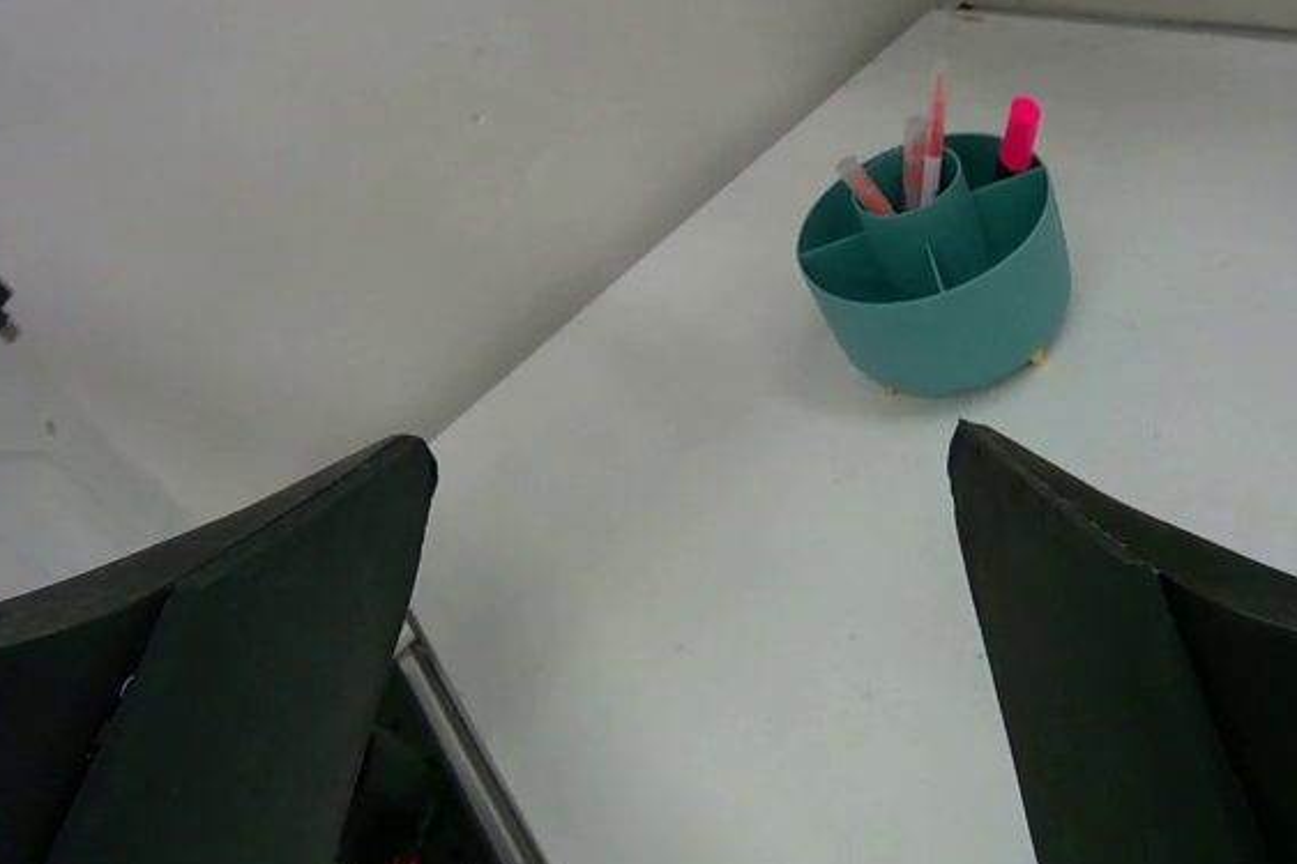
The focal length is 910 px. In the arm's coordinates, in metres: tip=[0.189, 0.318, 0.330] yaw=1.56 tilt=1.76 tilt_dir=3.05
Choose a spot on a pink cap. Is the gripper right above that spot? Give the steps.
Pink cap: at (1017, 155)
Going straight down, the gripper lands: below the picture
Gap right in the picture ≈ 0.099 m
Gap up in the picture ≈ 0.350 m
Picture right, in the arm's axes = (cos(yaw), sin(yaw)) = (cos(1.56), sin(1.56)) = (0.011, 1.000)
Picture up, in the arm's axes = (-sin(yaw), cos(yaw)) = (-1.000, 0.011)
Move = gap right × picture right + gap up × picture up = 0.099 × (0.011, 1.000) + 0.350 × (-1.000, 0.011) = (-0.349, 0.103) m
Goal = tip + move = (0.189, 0.318) + (-0.349, 0.103) = (-0.160, 0.421) m
Distance to move = √((-0.349)² + 0.103²) = 0.364 m
Lined up (within 0.02 m)? 0.364 ≥ 0.02, so no
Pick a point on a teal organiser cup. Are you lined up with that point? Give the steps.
Teal organiser cup: at (943, 293)
Going straight down, the gripper lands: below the picture
Gap right in the picture ≈ 0.038 m
Gap up in the picture ≈ 0.275 m
Picture right, in the arm's axes = (cos(yaw), sin(yaw)) = (cos(1.56), sin(1.56)) = (0.011, 1.000)
Picture up, in the arm's axes = (-sin(yaw), cos(yaw)) = (-1.000, 0.011)
Move = gap right × picture right + gap up × picture up = 0.038 × (0.011, 1.000) + 0.275 × (-1.000, 0.011) = (-0.275, 0.041) m
Goal = tip + move = (0.189, 0.318) + (-0.275, 0.041) = (-0.086, 0.359) m
Distance to move = √((-0.275)² + 0.041²) = 0.278 m
Lined up (within 0.02 m)? 0.278 ≥ 0.02, so no
